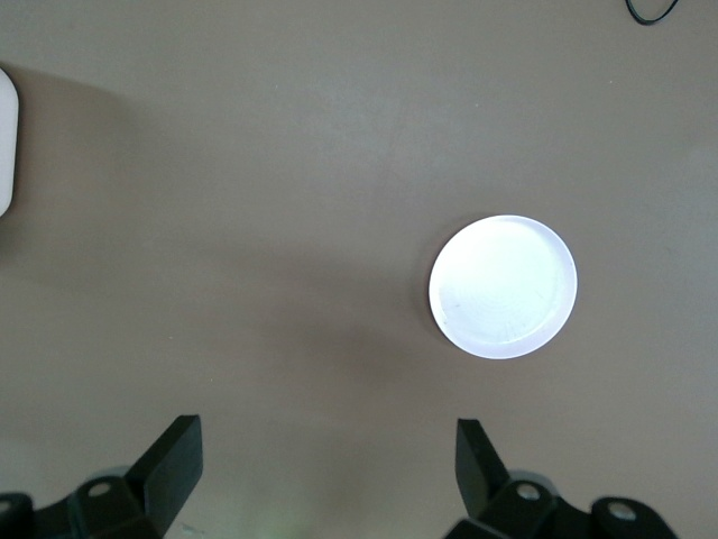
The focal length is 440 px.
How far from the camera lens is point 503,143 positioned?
0.53 m

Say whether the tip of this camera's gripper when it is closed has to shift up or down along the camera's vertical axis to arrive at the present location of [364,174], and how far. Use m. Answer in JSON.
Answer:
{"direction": "up", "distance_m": 0.179}

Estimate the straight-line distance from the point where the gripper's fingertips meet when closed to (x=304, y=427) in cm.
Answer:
47.2

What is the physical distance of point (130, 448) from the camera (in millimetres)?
615

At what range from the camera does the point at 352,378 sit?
589 mm

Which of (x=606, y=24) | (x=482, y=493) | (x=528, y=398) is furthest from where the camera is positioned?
(x=528, y=398)

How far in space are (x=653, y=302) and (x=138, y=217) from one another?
675mm

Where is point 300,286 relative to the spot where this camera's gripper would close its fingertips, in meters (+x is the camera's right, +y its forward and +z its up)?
(-0.069, 0.401, 0.039)

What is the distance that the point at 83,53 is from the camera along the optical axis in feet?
1.69

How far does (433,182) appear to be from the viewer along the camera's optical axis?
1.762 ft

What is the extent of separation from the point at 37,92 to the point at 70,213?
148mm

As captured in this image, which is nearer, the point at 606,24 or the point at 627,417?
the point at 606,24

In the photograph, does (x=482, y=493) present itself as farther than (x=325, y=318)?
No

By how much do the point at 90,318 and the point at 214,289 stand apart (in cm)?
17.7

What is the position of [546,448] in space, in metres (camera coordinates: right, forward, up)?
(0.259, 0.604, -0.248)

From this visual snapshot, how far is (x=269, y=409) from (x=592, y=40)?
24.25 inches

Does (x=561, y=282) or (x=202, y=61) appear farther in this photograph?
(x=561, y=282)

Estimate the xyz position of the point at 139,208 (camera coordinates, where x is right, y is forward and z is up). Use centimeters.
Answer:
(-28.2, 54.9, 8.0)

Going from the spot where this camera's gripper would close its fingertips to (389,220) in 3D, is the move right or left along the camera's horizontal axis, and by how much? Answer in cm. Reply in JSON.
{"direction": "right", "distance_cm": 4.6}

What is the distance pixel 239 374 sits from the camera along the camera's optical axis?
0.59 m

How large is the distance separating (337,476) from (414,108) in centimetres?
50.8

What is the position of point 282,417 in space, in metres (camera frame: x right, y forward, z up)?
(-0.111, 0.601, -0.202)

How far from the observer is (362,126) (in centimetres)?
52.6

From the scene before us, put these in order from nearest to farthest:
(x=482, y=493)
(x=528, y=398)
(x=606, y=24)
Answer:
(x=482, y=493) < (x=606, y=24) < (x=528, y=398)

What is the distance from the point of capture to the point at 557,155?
0.53 metres

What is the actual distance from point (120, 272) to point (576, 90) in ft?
2.01

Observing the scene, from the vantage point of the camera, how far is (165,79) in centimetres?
51.9
